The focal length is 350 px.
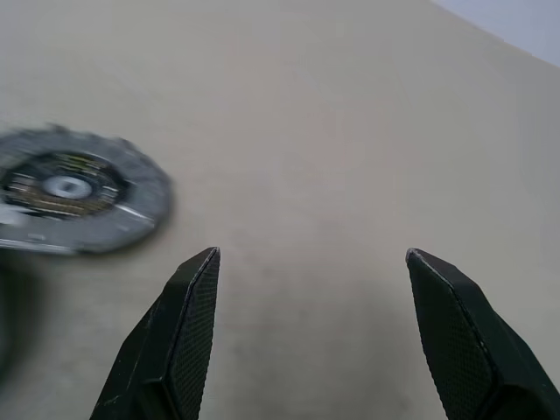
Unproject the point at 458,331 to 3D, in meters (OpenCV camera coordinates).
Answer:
(0.039, 0.026, 0.072)

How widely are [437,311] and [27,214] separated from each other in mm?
153

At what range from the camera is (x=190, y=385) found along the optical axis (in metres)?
0.071

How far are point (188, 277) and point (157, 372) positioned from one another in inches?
0.96

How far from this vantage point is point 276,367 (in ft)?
0.352

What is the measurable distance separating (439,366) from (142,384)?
65 millimetres

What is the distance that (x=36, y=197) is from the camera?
0.146 meters

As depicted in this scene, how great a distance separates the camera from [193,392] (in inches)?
2.87

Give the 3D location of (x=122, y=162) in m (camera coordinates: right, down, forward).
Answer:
(-0.077, -0.024, 0.174)

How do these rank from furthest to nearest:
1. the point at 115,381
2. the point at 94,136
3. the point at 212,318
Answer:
the point at 94,136
the point at 212,318
the point at 115,381

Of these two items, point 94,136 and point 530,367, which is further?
point 94,136

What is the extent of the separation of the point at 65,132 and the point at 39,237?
0.218ft

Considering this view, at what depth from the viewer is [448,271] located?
0.085 m

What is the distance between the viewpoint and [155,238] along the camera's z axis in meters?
0.162

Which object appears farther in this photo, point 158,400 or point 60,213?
point 60,213

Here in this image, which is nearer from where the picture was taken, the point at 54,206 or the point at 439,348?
the point at 439,348

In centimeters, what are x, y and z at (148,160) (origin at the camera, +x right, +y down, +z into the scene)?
(-6.6, -2.5, 18.0)

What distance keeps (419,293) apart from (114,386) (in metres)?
0.077

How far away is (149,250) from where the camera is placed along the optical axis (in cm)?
15.7

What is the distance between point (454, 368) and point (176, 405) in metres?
0.058

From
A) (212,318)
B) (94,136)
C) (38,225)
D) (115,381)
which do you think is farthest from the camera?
(94,136)

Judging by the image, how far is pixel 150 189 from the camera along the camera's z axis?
0.552ft

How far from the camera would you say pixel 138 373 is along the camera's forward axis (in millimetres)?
61
